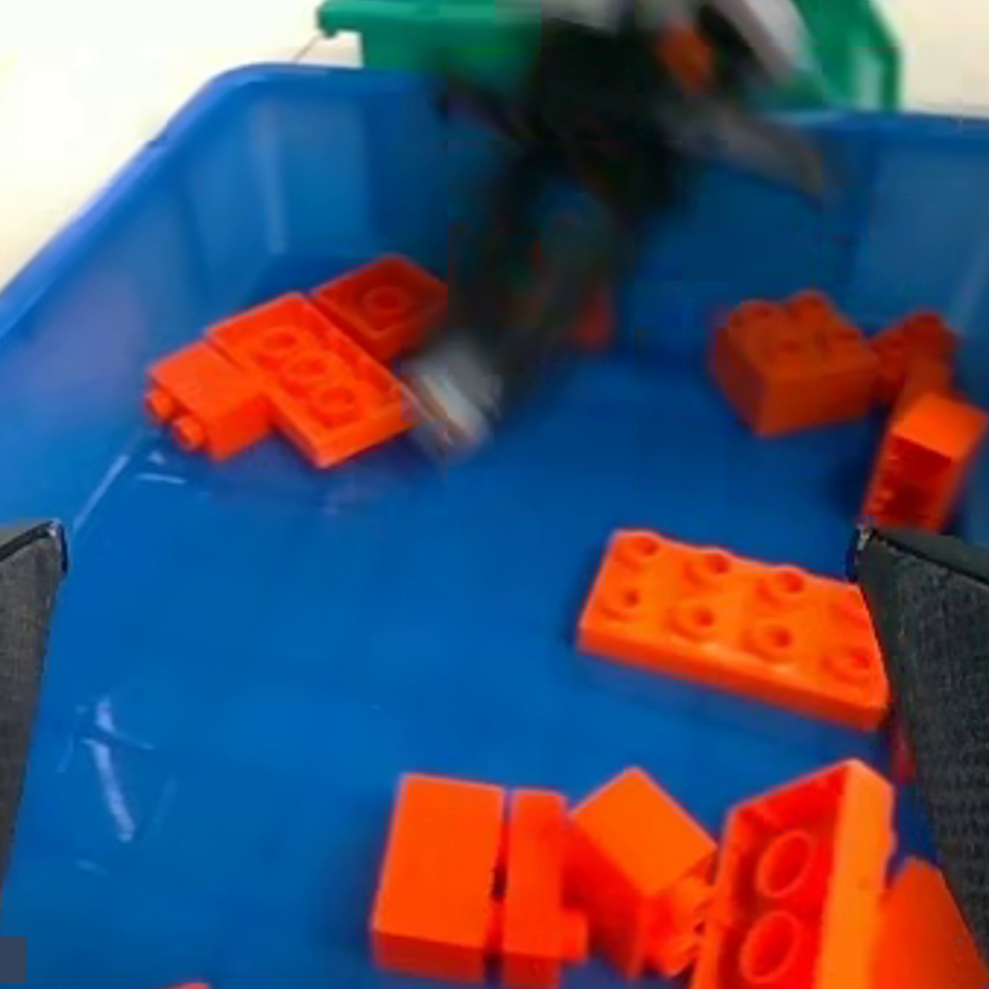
How big is the orange brick @ column 642, row 850 along its longest side? No need to be exact. I'd guess 3 centimetres.
The orange brick @ column 642, row 850 — depth? No need to be exact. About 18 centimetres from the camera.
Am I right that the orange brick @ column 642, row 850 is wider than 1 centimetre? (Y/N) Y
If I'm looking through this camera, how far away is the green bin @ column 416, row 21? No need to be exact. Roughly 32 centimetres from the viewpoint.
Length of the straight line joining the orange brick @ column 642, row 850 and the green bin @ column 416, row 21? No need to be exact. Around 24 centimetres, point to point.
